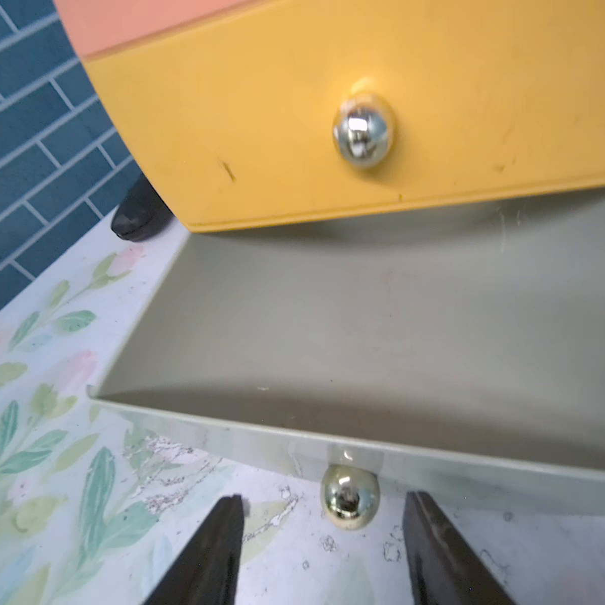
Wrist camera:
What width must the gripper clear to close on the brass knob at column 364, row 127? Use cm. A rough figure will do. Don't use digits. two centimetres
